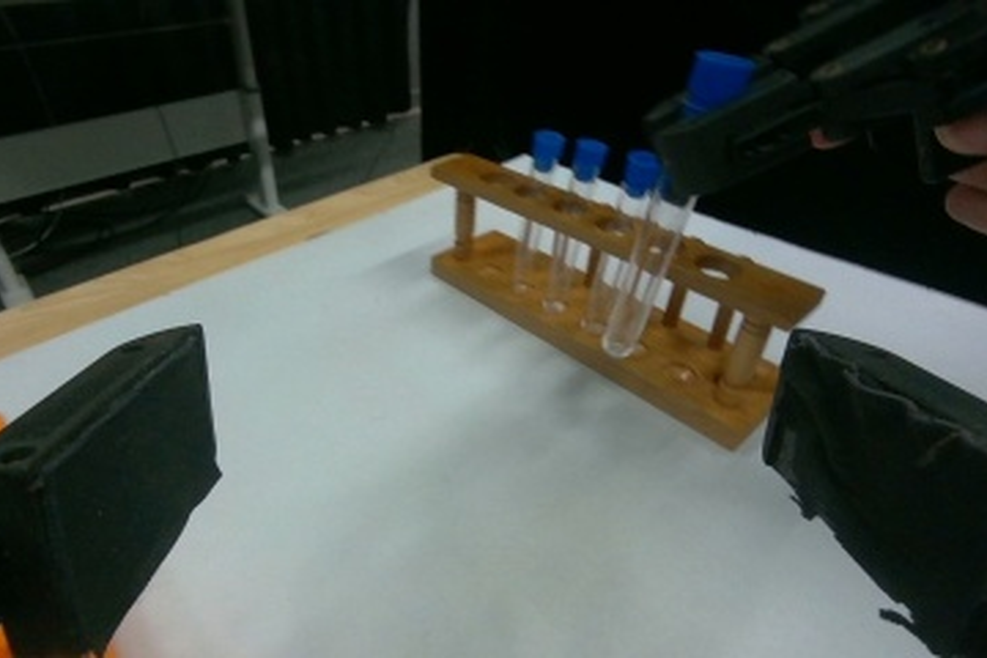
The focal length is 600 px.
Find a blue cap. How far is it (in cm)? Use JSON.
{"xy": [722, 72], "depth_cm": 17.9}
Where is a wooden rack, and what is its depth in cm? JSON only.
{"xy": [700, 374], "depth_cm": 33.6}
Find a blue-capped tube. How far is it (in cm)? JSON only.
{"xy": [546, 143], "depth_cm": 33.6}
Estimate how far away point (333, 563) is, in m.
0.258
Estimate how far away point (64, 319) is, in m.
0.442
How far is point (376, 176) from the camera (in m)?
2.202
